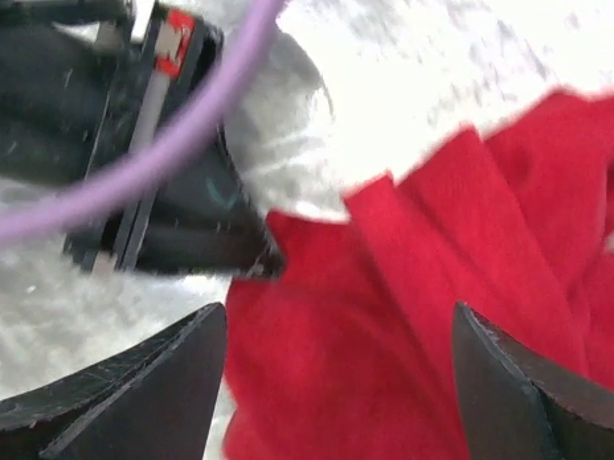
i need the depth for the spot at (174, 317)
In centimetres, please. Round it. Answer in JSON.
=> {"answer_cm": 28}
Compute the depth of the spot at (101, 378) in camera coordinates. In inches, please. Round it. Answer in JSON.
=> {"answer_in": 4}
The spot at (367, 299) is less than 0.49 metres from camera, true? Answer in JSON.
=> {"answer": true}
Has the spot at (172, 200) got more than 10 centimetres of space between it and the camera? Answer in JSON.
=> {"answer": true}
